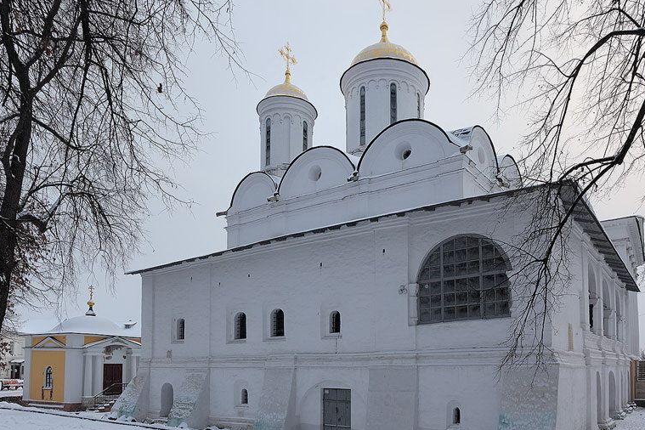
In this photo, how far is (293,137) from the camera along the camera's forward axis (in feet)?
85.6

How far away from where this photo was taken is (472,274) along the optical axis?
42.9 ft

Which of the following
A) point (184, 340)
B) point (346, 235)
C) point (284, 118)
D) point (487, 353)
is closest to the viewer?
point (487, 353)

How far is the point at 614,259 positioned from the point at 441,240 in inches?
295

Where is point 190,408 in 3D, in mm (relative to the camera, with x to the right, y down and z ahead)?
(-4072, 5982, 17984)

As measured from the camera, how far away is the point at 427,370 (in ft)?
43.5

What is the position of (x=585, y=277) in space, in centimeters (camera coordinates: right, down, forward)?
(652, 156, 1487)

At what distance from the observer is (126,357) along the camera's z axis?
1106 inches

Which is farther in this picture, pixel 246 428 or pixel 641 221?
pixel 641 221

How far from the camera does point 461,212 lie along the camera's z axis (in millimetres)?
13203

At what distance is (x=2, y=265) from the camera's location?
1075 centimetres

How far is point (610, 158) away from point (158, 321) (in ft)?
59.3

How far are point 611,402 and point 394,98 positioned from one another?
12.9 meters

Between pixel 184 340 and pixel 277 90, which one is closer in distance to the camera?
pixel 184 340

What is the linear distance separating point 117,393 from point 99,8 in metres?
24.9

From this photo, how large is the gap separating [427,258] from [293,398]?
5448mm

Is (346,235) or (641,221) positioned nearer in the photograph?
(346,235)

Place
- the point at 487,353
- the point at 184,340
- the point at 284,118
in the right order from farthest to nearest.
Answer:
the point at 284,118
the point at 184,340
the point at 487,353

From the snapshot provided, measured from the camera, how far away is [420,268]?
13862 mm

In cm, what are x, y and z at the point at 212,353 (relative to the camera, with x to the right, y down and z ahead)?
(-353, 444, 1866)

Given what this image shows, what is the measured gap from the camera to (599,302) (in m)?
16.9

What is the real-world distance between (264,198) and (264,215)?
99 cm

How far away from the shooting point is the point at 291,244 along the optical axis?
16.6 metres
